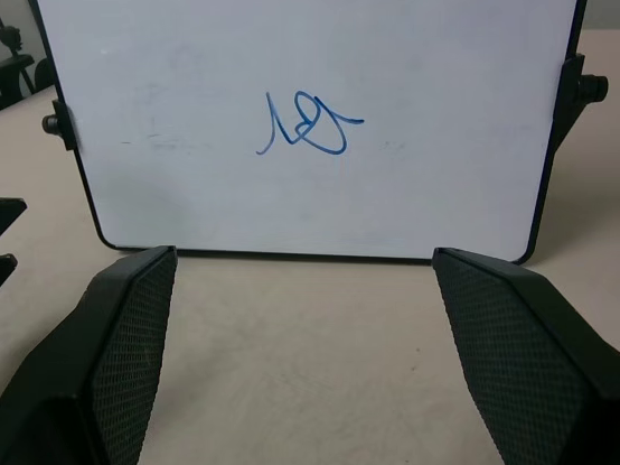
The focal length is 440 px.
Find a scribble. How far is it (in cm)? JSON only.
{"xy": [307, 129], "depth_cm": 24.7}
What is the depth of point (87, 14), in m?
0.243
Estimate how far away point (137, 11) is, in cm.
23.6
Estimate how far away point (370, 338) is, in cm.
22.8
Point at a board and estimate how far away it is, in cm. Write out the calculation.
Pixel: (296, 35)
Opposite edges: (54, 104), (588, 104)
Span in the image = 588 − 54 = 534 px
Physical span ≈ 29.4 cm
Distance from the camera = focal length × physical span ÷ span in the image = 440 × 29.4 ÷ 534 = 24.2 cm
